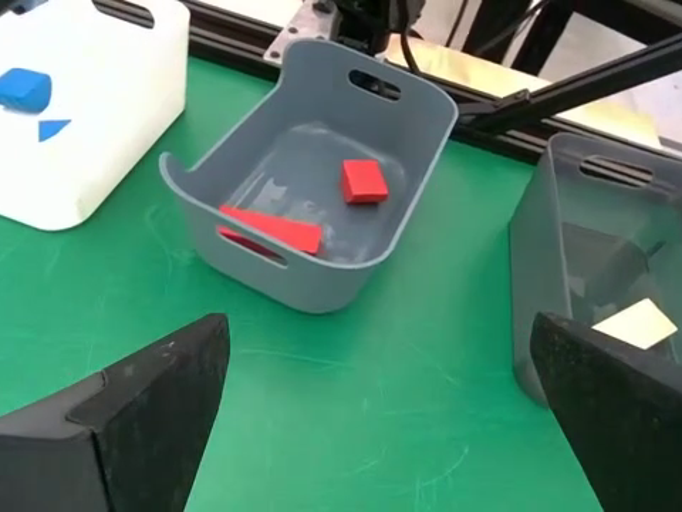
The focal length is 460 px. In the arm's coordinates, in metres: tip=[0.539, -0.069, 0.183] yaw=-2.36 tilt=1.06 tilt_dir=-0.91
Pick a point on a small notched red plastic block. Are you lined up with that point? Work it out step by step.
Small notched red plastic block: at (365, 191)
Where the gripper would land, going straight down: (287, 508)
Gap right in the picture ~ 0.041 m
Gap up in the picture ~ 0.213 m
Picture right, in the arm's axes = (cos(yaw), sin(yaw)) = (cos(-2.36), sin(-2.36)) = (-0.710, -0.704)
Picture up, in the arm's axes = (-sin(yaw), cos(yaw)) = (0.704, -0.710)
Move = gap right * picture right + gap up * picture up = 0.041 * (-0.710, -0.704) + 0.213 * (0.704, -0.710) = (0.121, -0.180) m
Target = tip + move = (0.539, -0.069) + (0.121, -0.180) = (0.660, -0.249) m
Length of the move = sqrt(0.121**2 + (-0.180)**2) = 0.217 m
Lined up (within 0.02 m)? 0.217 >= 0.02, so no
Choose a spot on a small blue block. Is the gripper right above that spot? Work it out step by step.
Small blue block: at (17, 91)
Where the gripper would land, going straight down: (287, 508)
Gap right in the picture ~ -0.229 m
Gap up in the picture ~ 0.265 m
Picture right, in the arm's axes = (cos(yaw), sin(yaw)) = (cos(-2.36), sin(-2.36)) = (-0.710, -0.704)
Picture up, in the arm's axes = (-sin(yaw), cos(yaw)) = (0.704, -0.710)
Move = gap right * picture right + gap up * picture up = -0.229 * (-0.710, -0.704) + 0.265 * (0.704, -0.710) = (0.349, -0.027) m
Target = tip + move = (0.539, -0.069) + (0.349, -0.027) = (0.888, -0.096) m
Length of the move = sqrt(0.349**2 + (-0.027)**2) = 0.350 m
Lined up (within 0.02 m)? 0.350 >= 0.02, so no
